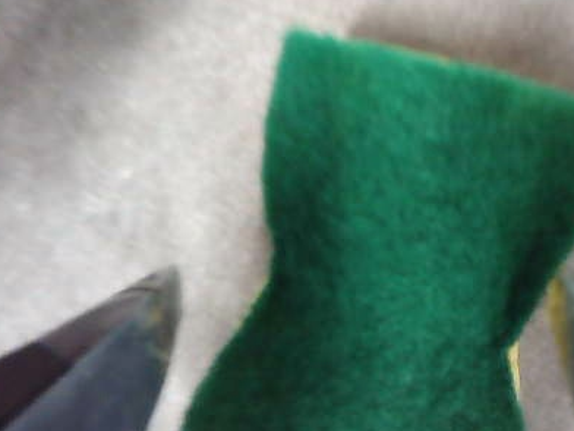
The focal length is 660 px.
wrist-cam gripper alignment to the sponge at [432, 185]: 1.2 centimetres right, then 2.4 centimetres up
